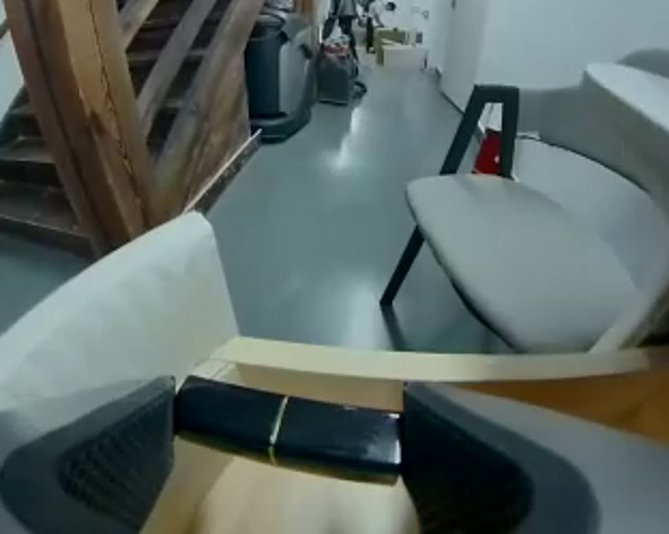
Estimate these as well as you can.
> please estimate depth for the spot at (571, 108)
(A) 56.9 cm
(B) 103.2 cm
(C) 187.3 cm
A
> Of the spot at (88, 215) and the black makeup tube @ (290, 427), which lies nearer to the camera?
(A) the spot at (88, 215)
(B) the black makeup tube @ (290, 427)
B
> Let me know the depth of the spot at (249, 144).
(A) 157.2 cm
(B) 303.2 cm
A
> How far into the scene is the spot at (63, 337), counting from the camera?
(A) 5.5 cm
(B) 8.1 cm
B
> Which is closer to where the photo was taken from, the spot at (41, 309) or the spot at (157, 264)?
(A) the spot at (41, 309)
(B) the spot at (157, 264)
A
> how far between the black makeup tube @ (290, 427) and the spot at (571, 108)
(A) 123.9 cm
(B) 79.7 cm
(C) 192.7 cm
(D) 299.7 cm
B
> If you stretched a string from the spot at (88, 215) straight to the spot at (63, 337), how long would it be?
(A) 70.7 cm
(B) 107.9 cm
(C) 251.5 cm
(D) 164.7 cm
A
